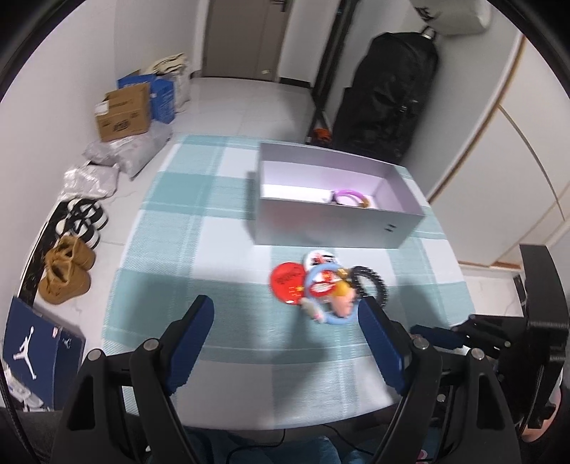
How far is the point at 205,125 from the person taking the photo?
44.63 inches

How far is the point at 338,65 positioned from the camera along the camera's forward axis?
1.050 metres

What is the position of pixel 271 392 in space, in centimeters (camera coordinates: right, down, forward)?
(-1.0, 11.4, 14.0)

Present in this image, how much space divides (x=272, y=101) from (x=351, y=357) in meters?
1.870

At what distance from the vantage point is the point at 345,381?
0.501 feet

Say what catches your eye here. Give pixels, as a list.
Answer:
- purple bangle (351, 193)

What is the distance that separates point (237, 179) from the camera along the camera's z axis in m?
0.271

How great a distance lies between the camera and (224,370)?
0.144 meters

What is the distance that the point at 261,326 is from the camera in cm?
17.2

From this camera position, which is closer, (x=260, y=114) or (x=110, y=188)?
(x=110, y=188)

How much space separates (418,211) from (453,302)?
0.441ft

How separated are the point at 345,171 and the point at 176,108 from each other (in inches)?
57.03

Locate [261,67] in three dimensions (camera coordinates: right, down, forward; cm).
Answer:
(-25.1, -188.5, 178.7)

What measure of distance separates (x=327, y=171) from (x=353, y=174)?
0.037 m

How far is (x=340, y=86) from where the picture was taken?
1.035 m

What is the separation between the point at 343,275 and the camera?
202mm

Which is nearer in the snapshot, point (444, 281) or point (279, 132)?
point (444, 281)

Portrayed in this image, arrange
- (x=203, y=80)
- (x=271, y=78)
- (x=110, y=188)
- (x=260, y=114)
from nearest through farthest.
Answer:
(x=110, y=188) < (x=260, y=114) < (x=203, y=80) < (x=271, y=78)
